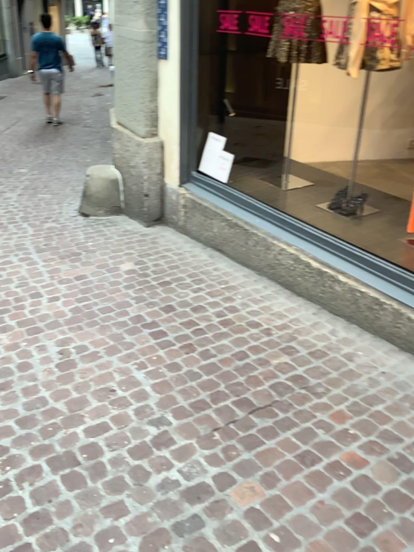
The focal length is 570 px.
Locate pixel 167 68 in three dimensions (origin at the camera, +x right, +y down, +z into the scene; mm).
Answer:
(-292, -1517, 4122)

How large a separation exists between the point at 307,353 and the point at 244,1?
8.68ft

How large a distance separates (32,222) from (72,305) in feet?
5.41

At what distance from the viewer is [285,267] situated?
11.5 feet

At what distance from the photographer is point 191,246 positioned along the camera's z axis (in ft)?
13.9

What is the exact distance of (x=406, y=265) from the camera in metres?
2.93

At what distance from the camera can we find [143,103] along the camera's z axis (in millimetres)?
4471

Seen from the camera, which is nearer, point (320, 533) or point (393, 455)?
point (320, 533)

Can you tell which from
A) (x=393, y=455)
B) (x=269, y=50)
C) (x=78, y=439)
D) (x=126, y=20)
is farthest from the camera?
(x=126, y=20)

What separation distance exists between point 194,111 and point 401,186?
1.69 m

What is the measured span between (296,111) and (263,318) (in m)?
2.22

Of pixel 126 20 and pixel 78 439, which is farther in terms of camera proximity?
pixel 126 20

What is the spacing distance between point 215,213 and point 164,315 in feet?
3.41

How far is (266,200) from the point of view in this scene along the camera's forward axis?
4.01 m

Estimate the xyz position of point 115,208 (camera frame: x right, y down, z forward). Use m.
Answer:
(-0.79, -0.59, 4.98)

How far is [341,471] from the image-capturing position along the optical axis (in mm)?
2129

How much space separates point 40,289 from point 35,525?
1.90 m

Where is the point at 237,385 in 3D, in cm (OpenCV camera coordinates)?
(14, 51, 265)

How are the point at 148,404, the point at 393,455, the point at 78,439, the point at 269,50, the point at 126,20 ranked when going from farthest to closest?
the point at 126,20
the point at 269,50
the point at 148,404
the point at 78,439
the point at 393,455

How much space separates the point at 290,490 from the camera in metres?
2.05

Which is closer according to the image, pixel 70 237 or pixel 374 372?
pixel 374 372

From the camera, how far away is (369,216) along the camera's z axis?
363 centimetres

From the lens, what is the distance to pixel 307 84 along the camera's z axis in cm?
462
